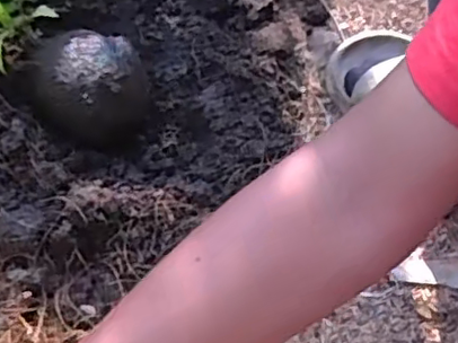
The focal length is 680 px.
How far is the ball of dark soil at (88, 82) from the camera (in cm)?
63.9
